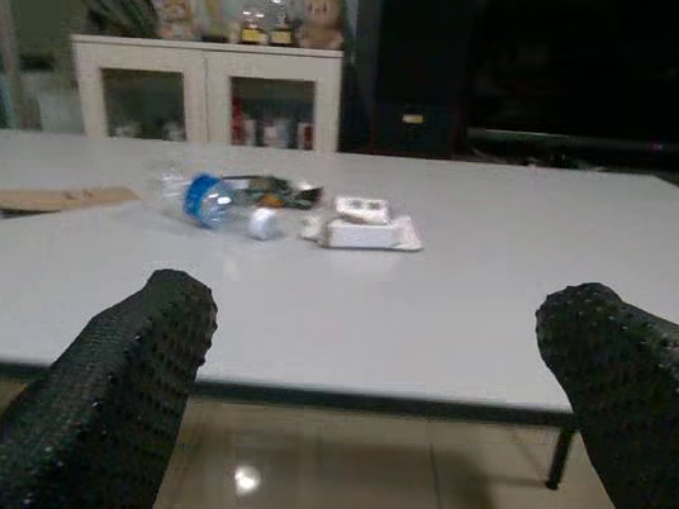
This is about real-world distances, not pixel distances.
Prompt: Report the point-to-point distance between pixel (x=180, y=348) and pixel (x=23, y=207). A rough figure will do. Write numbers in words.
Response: five hundred thirty-eight millimetres

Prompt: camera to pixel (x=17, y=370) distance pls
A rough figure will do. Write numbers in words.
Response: two hundred eighty-eight millimetres

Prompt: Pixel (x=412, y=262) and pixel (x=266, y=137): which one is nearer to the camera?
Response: pixel (x=412, y=262)

